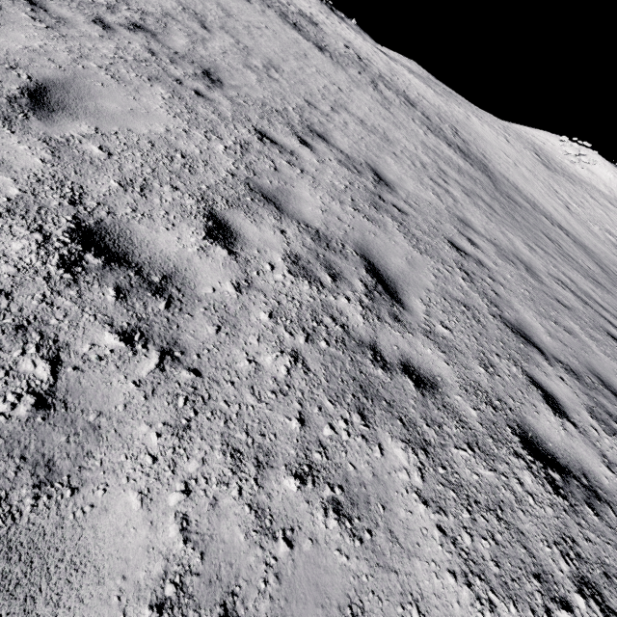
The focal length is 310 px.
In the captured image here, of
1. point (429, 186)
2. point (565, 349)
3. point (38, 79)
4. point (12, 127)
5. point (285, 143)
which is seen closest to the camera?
point (12, 127)

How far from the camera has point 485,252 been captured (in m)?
6.69

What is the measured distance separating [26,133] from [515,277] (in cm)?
774

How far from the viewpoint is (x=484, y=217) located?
8992 mm

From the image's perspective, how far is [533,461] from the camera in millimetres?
2713

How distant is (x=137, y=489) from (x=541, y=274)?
30.0ft

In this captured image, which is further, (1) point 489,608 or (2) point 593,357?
(2) point 593,357

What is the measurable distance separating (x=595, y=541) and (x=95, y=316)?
3.95 metres

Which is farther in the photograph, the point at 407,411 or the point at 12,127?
the point at 12,127

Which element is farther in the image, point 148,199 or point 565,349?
point 565,349

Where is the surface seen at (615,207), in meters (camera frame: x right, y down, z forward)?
(29.78, -9.77, 29.92)

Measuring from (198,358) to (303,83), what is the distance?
10.7 m

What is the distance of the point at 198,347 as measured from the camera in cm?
203

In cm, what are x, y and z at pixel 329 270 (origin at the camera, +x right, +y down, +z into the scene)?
(23, -42, 339)

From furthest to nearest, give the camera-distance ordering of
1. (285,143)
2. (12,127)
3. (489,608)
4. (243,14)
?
(243,14), (285,143), (12,127), (489,608)

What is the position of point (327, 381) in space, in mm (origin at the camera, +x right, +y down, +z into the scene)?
(141, 547, 2316)

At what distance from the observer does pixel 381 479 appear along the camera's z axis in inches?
76.9

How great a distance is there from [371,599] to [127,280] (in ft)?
7.69

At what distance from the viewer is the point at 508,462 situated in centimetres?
257

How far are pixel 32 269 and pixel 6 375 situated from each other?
753 mm

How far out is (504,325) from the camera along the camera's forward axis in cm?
445

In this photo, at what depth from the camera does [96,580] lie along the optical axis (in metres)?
1.16

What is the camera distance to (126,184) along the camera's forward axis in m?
2.88
